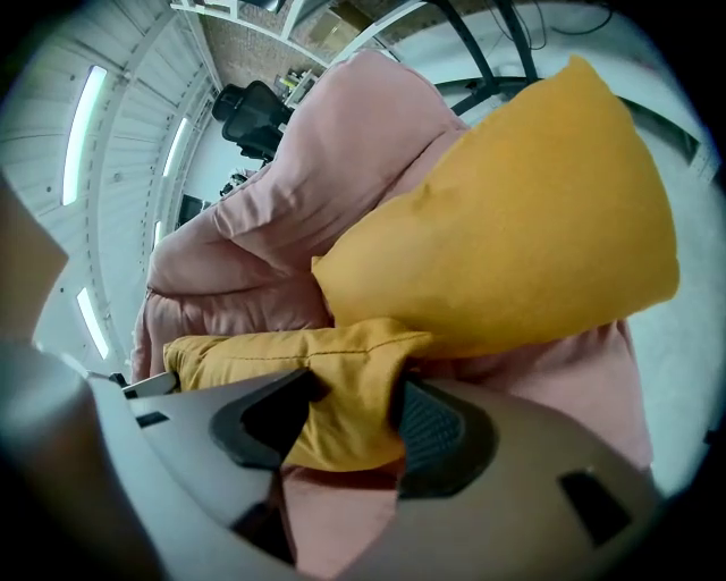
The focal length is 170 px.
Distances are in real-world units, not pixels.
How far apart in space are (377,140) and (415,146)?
48mm

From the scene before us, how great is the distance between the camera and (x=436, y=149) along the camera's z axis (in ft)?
0.524

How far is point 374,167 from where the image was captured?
0.185 meters

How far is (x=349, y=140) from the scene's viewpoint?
0.532ft

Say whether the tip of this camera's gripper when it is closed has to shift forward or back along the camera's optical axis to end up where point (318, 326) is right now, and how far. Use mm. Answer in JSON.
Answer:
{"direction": "forward", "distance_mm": 227}

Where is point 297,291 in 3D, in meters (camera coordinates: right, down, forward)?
(-0.120, 0.002, 0.348)

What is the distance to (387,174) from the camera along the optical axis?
0.629ft

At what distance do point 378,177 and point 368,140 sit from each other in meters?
0.048

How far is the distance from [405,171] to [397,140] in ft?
0.134

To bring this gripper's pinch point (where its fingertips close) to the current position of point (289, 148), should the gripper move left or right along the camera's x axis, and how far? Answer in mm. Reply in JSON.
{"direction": "left", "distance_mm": 79}

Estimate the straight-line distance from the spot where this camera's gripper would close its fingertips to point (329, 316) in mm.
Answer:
242

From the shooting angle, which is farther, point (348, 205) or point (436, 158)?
point (348, 205)

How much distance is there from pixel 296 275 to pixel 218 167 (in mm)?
5060

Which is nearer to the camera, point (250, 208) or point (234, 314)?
point (250, 208)

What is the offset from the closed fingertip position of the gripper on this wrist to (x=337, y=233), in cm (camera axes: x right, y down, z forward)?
(-2.1, -14.2, 15.3)

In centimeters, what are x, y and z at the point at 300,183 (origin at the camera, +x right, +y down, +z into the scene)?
(-7.3, -14.1, 19.9)

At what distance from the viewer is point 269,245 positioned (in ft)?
0.936

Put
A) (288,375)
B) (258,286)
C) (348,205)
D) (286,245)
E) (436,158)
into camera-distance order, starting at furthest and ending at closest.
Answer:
(258,286) → (286,245) → (348,205) → (436,158) → (288,375)

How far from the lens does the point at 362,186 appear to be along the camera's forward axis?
20.3cm

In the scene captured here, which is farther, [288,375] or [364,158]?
[364,158]

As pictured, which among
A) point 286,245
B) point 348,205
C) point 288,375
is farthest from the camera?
point 286,245

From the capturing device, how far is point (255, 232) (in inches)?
10.42

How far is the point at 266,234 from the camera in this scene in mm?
265

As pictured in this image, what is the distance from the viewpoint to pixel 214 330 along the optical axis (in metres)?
0.309

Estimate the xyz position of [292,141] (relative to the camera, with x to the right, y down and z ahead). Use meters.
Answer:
(-0.082, -0.193, 0.173)

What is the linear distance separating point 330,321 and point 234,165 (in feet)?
16.617

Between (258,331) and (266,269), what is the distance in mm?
134
